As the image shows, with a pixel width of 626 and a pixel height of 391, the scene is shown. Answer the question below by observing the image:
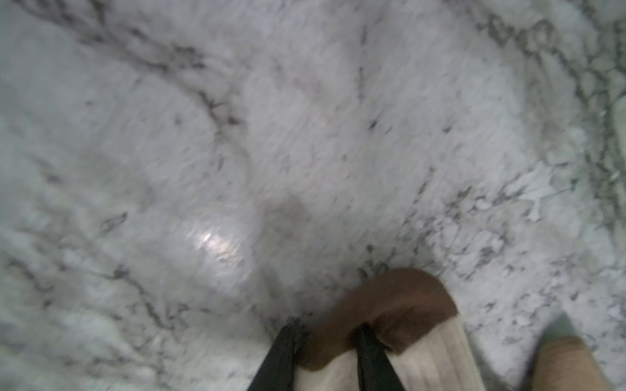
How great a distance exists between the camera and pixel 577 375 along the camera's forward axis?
0.298 feet

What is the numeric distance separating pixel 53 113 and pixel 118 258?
0.149 feet

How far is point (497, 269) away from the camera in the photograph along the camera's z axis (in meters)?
0.09

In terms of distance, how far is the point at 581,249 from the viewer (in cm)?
9.2

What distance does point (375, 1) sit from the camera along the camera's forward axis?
0.07 metres

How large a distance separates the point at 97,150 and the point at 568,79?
0.516 feet

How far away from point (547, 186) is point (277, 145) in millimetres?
102

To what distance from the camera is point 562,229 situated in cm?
9.0

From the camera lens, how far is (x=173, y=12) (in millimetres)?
70

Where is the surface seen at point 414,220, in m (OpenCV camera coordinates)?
(0.038, 0.009, 0.086)

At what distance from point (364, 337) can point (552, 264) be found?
0.09m

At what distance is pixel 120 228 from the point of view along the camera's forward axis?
8.1cm

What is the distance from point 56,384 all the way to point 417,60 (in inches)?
6.68

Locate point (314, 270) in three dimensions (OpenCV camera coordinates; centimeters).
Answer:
(0.1, 2.7, 8.8)

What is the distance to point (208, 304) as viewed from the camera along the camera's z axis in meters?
0.09

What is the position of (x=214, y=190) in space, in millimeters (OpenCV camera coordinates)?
(-33, -1, 80)

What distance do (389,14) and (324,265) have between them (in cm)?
8.0

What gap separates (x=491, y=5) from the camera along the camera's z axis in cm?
7.4
